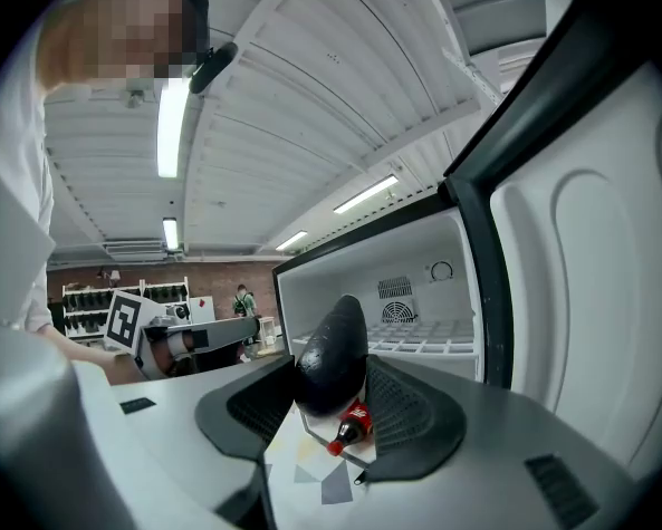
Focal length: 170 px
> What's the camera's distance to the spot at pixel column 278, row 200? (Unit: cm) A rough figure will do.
282 cm
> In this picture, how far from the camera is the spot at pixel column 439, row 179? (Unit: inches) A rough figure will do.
111 in
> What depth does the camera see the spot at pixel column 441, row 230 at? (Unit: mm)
178 mm
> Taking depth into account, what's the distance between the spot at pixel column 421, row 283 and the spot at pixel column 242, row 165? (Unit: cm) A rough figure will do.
239 cm
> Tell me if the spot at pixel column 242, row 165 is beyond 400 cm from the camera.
no
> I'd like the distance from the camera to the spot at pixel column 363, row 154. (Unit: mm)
2090 mm
